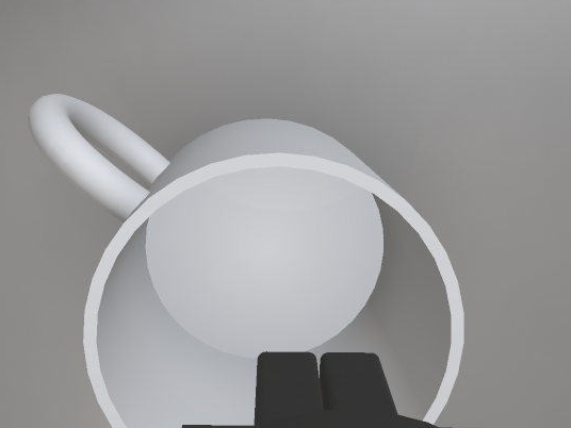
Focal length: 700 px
What's the length of the vector from pixel (300, 186) to the mug at (246, 272)? Use inches. Answer in a sentence.
=> Pixel (300, 186) and the mug at (246, 272) sit about 1.4 in from each other.
How far from the camera would you say the mug at (246, 272) is? Use inches. Answer in a sentence.
=> The picture puts the mug at (246, 272) at a depth of 9.6 in.
For this image, determine the depth of pixel (195, 272). Use inches. Answer in a sentence.
=> Pixel (195, 272) is at a depth of 9.6 in.
